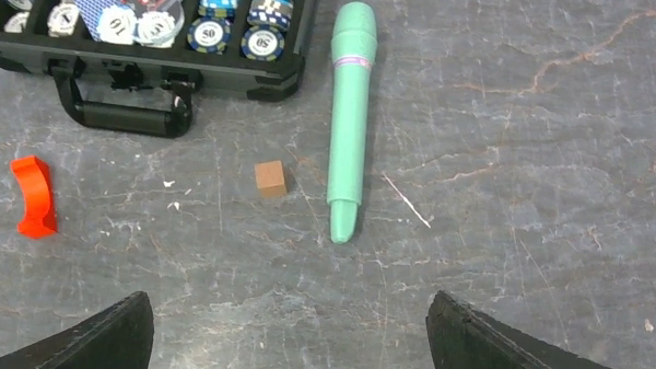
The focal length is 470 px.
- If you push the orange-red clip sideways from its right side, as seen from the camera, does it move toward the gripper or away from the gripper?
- Away from the gripper
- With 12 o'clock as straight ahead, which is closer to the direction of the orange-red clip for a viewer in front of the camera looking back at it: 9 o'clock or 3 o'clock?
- 3 o'clock
